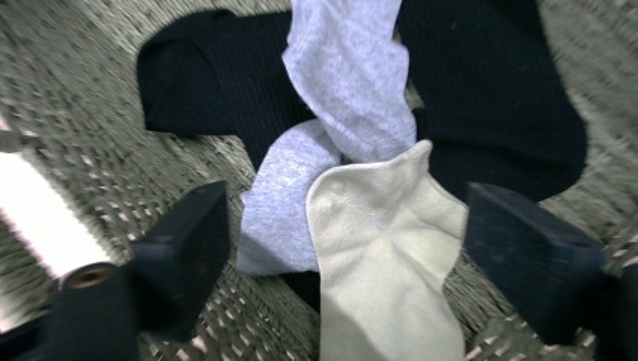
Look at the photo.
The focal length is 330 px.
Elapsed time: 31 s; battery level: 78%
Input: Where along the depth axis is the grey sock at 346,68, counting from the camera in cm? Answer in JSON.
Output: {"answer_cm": 16.3}
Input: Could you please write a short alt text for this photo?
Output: A gripper hovers over a small pile of socks on a woven surface.
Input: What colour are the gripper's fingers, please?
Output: Black or very dark
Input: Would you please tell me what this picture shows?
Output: The picture shows dark gripper fingers on either side of some overlapping cream, grey and black socks lying on a woven, textured surface.
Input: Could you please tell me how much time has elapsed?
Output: The elapsed time is 31 s.
